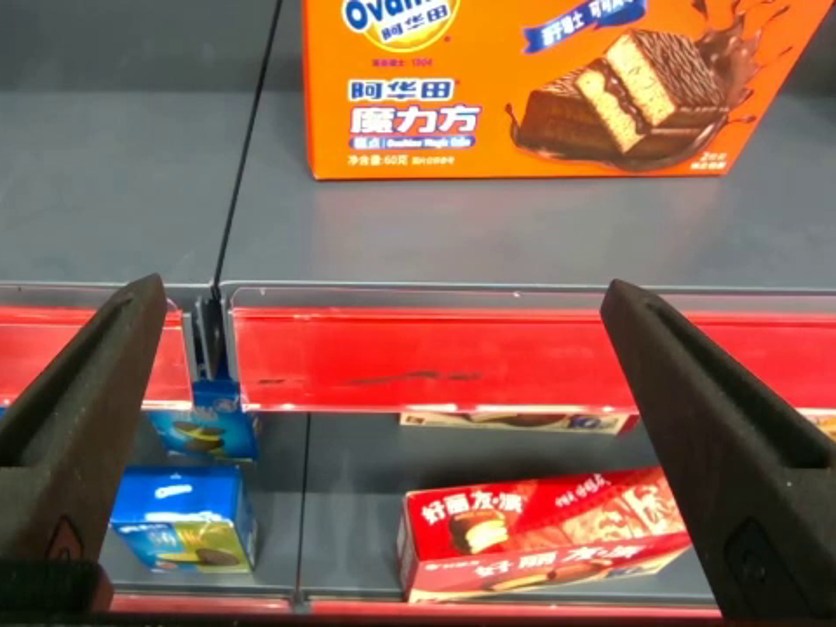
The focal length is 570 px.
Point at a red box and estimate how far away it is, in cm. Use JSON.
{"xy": [558, 533], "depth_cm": 42.7}
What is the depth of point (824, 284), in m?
0.200
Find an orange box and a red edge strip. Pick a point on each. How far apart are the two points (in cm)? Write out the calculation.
Orange box: pixel (542, 87), depth ≈ 21.1 cm
Red edge strip: pixel (492, 356), depth ≈ 20.5 cm
Gap in the image plane ≈ 10.1 cm
Depth gap = 21.1 − 20.5 = 0.6 cm
Straight-line distance = √(gap in the image plane² + depth gap²) = √(10.1² + 0.6²) = 10.1 cm
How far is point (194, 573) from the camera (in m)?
0.492
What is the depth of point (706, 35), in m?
0.198
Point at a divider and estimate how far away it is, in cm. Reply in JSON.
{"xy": [211, 331], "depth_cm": 21.1}
